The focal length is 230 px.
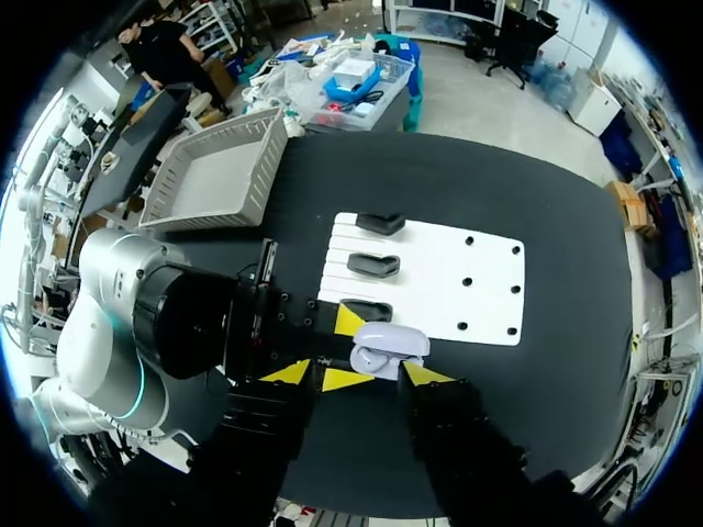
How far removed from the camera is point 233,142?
421 mm

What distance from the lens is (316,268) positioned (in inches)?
13.36

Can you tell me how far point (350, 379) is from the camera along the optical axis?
152 mm

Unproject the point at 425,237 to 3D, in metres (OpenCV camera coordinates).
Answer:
(0.099, -0.054, 0.318)

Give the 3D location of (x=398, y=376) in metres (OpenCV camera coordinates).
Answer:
(0.027, 0.065, 0.138)

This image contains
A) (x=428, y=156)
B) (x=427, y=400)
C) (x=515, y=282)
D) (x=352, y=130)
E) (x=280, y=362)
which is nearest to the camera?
(x=427, y=400)

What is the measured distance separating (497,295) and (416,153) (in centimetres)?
27.4

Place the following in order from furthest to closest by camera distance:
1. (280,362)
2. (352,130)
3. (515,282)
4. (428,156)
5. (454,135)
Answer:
1. (454,135)
2. (352,130)
3. (428,156)
4. (515,282)
5. (280,362)

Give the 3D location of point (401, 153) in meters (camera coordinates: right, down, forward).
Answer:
(0.080, -0.217, 0.365)

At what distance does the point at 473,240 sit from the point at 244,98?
120.4 centimetres

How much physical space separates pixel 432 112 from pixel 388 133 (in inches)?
55.28

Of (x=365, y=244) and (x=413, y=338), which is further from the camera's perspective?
(x=365, y=244)

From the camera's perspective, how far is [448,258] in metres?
0.307

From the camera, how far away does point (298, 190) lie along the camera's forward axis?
0.376 metres

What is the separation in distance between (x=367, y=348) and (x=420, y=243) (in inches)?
8.32

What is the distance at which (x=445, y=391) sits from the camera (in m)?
0.084

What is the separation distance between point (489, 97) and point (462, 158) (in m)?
1.916

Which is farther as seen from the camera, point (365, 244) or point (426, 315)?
point (365, 244)

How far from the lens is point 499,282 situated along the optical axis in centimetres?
28.9

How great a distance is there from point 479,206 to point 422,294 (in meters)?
0.176

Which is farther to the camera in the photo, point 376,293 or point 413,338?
point 376,293

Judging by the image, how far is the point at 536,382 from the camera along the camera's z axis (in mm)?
252

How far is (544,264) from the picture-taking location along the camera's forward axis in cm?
28.9
